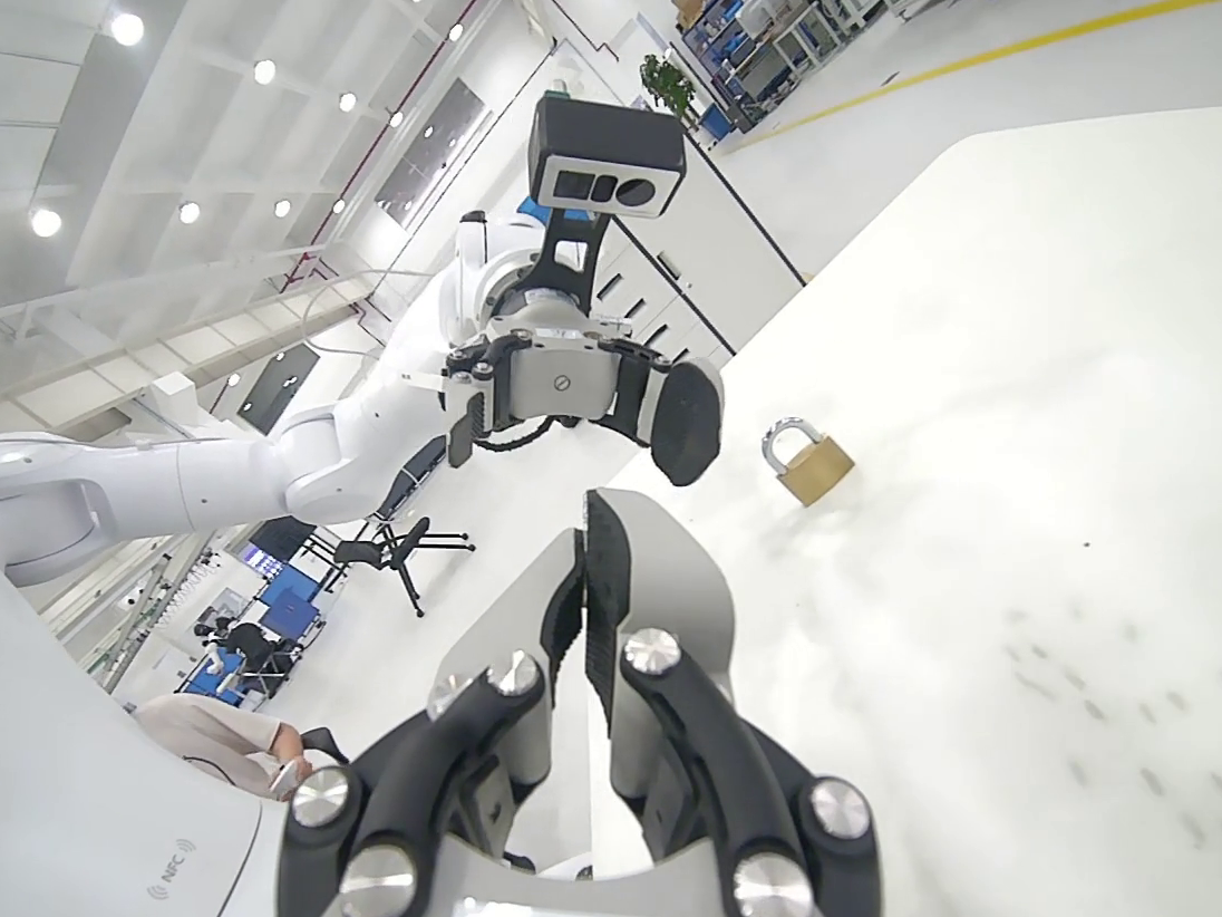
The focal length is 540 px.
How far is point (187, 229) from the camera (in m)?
4.337
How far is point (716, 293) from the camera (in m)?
2.044
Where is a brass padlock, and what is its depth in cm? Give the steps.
Position in the image: (818, 465)
Endpoints: (779, 480), (824, 435)
Apparent size = √((824 - 779)² + (480 - 435)²) = 64 px
Physical size ≈ 4.1 cm
Distance from the camera = focal length · physical size / apparent size = 540 · 4.1 / 64 = 34.6 cm
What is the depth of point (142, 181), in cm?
361.4
